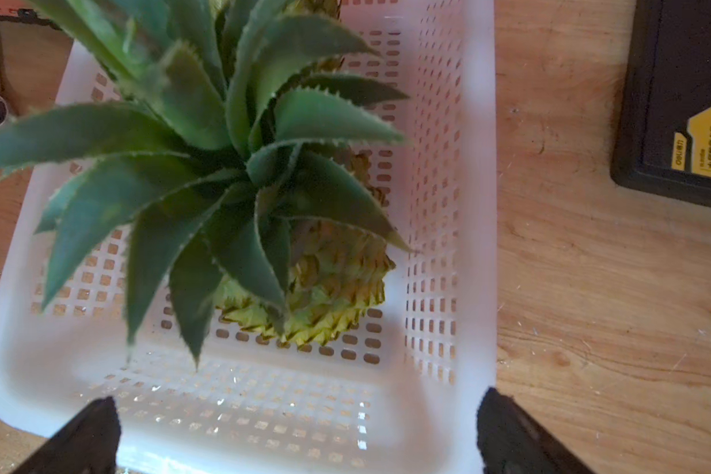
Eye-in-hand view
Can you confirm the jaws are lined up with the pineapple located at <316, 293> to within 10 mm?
No
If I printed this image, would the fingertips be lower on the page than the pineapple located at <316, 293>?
Yes
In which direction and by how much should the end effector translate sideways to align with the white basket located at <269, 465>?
15 mm to the left
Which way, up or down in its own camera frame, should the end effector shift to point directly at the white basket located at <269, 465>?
Down
